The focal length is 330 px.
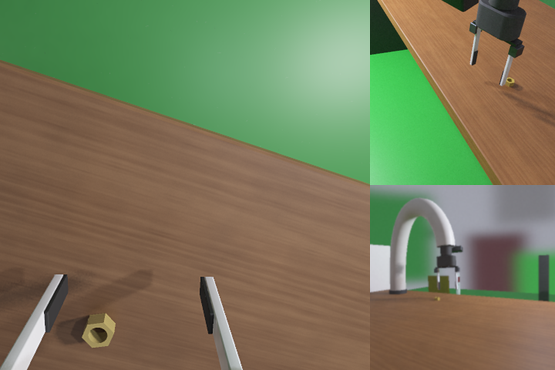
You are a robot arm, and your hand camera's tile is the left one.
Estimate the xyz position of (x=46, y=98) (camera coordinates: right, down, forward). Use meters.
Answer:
(-0.080, -0.050, 0.185)

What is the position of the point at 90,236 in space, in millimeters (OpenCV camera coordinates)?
(-62, 34, 211)

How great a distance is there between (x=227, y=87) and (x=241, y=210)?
0.709 metres

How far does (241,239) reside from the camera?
0.732ft

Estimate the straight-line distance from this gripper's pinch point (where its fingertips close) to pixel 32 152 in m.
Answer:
0.099

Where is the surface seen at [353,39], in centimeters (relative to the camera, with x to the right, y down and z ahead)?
(43.1, -37.5, 86.8)

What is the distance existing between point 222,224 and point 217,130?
702 millimetres

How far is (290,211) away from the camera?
8.70 inches

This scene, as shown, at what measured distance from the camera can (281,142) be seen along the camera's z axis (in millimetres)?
924

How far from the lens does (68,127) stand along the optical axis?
191mm

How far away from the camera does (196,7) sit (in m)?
0.806

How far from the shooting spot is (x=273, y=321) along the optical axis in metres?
0.245

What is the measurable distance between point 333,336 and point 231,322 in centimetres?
8.0

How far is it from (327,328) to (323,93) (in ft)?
2.567

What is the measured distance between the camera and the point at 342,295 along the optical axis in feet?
0.801

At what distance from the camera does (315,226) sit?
0.742 ft

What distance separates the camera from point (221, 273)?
0.751 feet

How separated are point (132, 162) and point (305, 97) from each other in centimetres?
81.1
